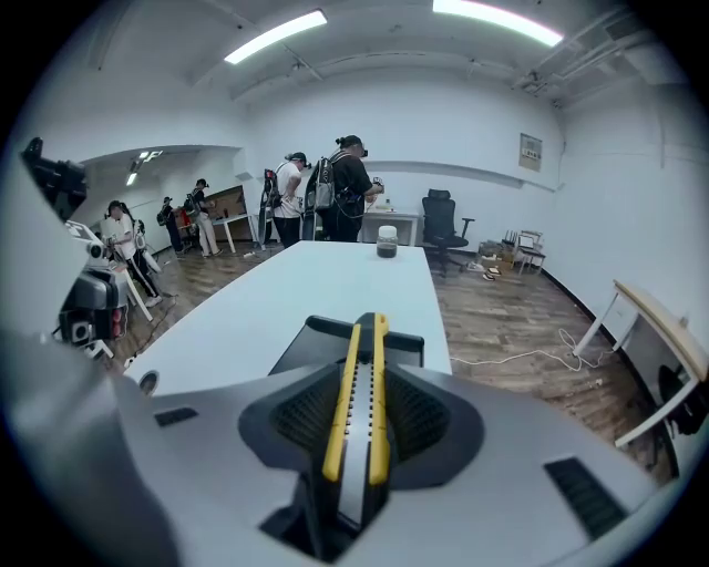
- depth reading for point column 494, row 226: 2.32m
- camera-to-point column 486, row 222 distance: 2.33m
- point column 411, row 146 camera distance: 2.01m
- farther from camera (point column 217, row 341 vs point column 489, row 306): point column 489, row 306
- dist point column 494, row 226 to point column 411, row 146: 1.89m
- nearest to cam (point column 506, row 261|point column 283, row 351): point column 283, row 351
